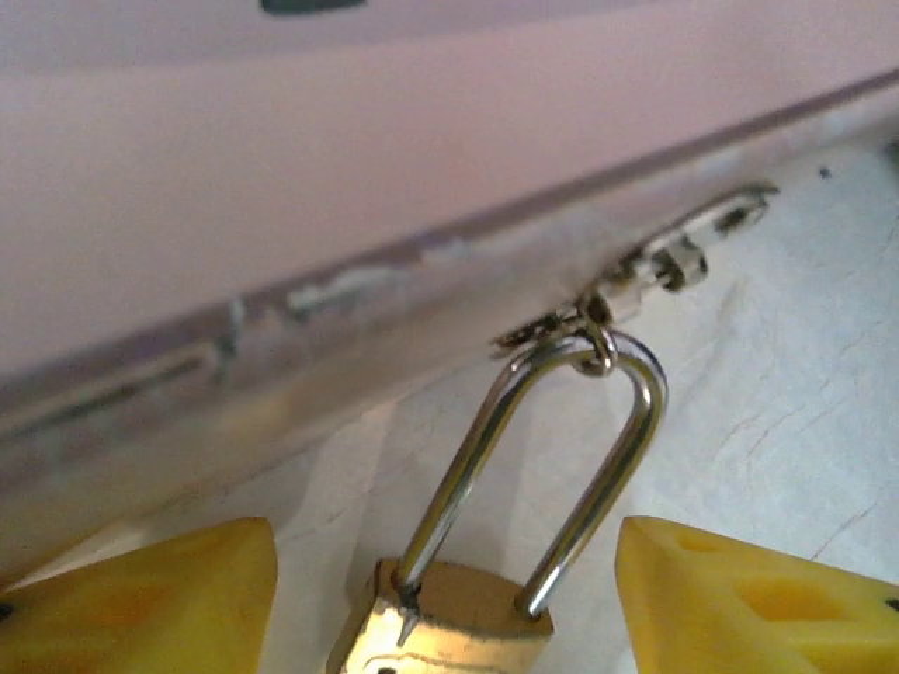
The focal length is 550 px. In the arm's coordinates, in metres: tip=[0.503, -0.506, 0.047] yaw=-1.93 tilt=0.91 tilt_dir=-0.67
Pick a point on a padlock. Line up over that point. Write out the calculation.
Padlock: pixel (447, 625)
Spot straight below the gripper: (446, 547)
Error right in the image ≈ -0.003 m
Error up in the image ≈ -0.012 m
Image right, in the arm's axes = (cos(yaw), sin(yaw)) = (cos(-1.93), sin(-1.93)) = (-0.352, -0.936)
Image up, in the arm's axes = (-sin(yaw), cos(yaw)) = (0.936, -0.352)
Move = error right × image right + error up × image up = -0.003 × (-0.352, -0.936) + (-0.012) × (0.936, -0.352) = (-0.010, 0.007) m
Target = tip + move = (0.503, -0.506) + (-0.010, 0.007) = (0.493, -0.499) m
Length of the move = √((-0.010)² + 0.007²) = 0.012 m
Lined up before moving (within 0.02 m)? 0.012 < 0.02, so yes
